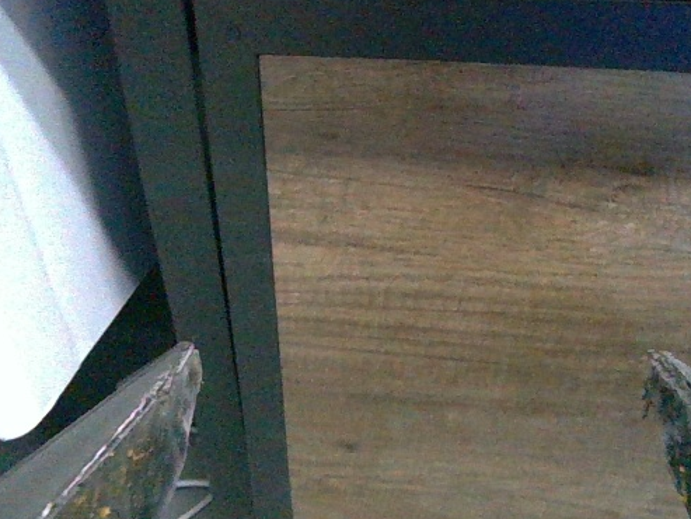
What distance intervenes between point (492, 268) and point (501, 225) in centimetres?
2.7

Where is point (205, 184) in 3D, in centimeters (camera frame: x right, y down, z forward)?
(-6.8, -3.7, 27.4)

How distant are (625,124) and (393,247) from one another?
0.414 ft

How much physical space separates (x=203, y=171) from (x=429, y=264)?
0.12 meters

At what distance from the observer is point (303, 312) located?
1.062 ft

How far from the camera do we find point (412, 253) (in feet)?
0.97

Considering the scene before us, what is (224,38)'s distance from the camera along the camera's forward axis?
23.6cm

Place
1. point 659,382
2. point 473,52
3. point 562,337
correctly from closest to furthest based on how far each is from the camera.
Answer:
point 659,382
point 473,52
point 562,337

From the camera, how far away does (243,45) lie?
0.24m

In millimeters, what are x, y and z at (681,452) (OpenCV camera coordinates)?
(54, 31, 87)

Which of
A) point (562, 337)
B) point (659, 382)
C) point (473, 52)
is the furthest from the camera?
point (562, 337)

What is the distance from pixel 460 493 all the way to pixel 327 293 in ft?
0.65

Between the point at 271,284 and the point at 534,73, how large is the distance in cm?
17.1

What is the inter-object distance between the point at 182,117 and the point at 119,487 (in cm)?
20.6

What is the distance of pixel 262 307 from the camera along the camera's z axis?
320mm

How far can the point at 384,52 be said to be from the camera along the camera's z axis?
0.23 meters

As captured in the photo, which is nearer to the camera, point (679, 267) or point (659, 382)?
point (659, 382)

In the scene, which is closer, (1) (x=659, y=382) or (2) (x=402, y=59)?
(1) (x=659, y=382)

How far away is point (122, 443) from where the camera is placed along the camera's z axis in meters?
0.08

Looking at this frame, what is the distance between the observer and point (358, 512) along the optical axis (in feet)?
1.40

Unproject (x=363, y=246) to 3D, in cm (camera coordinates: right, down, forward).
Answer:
(1.0, -0.7, 29.6)

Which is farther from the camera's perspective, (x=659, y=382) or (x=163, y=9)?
(x=163, y=9)

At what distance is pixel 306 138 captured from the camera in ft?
0.86
